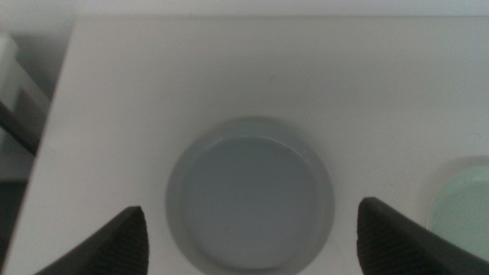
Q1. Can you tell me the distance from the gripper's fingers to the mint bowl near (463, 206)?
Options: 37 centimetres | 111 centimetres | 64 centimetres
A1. 37 centimetres

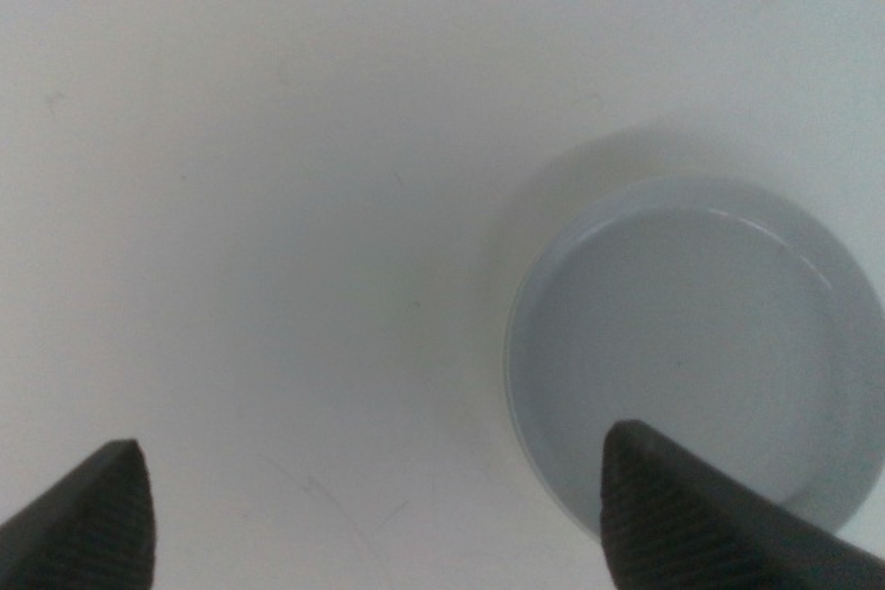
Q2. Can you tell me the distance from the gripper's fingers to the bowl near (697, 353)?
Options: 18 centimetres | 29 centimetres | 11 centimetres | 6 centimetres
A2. 29 centimetres

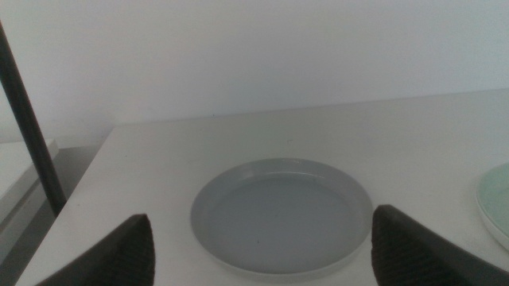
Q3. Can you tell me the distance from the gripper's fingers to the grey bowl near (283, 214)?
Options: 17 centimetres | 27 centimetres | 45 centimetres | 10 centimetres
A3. 27 centimetres

